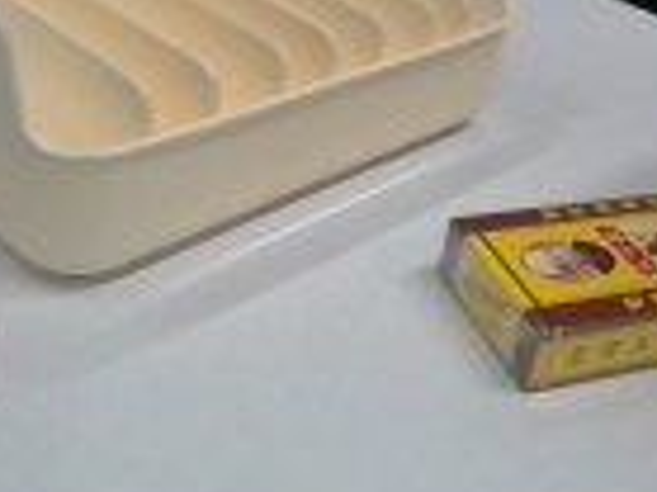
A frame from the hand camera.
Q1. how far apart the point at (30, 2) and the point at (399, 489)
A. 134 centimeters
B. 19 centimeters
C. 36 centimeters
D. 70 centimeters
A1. B. 19 centimeters

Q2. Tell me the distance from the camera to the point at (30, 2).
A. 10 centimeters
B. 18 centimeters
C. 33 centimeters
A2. C. 33 centimeters

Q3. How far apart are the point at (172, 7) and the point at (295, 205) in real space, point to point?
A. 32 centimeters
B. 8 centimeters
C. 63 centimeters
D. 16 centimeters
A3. B. 8 centimeters

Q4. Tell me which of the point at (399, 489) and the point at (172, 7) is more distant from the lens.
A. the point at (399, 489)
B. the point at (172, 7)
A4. B. the point at (172, 7)

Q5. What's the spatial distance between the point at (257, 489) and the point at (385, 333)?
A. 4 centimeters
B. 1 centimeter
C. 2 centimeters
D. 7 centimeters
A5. D. 7 centimeters

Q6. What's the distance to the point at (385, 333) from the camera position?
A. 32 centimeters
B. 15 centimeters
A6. A. 32 centimeters

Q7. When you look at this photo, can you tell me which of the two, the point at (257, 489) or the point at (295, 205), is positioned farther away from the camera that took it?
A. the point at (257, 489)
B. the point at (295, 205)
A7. B. the point at (295, 205)

